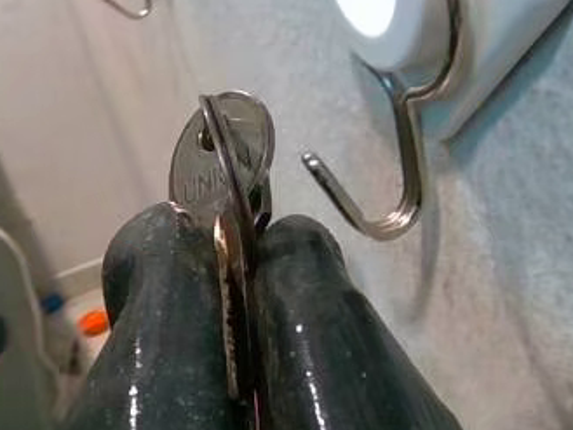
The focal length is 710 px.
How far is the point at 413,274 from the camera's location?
0.521 ft

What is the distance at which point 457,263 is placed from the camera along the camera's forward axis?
137 millimetres

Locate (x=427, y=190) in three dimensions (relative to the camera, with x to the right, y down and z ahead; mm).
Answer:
(26, -4, 136)

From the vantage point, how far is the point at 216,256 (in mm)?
87

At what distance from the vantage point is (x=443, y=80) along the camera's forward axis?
106 millimetres

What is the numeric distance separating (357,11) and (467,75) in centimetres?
2.1

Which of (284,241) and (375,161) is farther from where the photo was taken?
(375,161)

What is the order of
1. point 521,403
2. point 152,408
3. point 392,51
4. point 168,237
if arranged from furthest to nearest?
point 521,403 > point 392,51 > point 168,237 > point 152,408

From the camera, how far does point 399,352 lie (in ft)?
0.25

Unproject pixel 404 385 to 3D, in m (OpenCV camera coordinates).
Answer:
(0.011, 0.016, 0.069)

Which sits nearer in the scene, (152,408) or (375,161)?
(152,408)

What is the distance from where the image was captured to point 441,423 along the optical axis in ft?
0.22

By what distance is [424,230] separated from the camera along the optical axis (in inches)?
5.71

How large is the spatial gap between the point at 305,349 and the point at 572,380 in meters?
0.06

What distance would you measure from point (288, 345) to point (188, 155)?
0.157ft

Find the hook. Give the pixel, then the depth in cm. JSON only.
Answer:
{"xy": [410, 167], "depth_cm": 13.1}

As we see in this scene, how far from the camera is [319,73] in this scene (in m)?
0.17

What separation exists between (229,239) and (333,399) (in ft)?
0.11
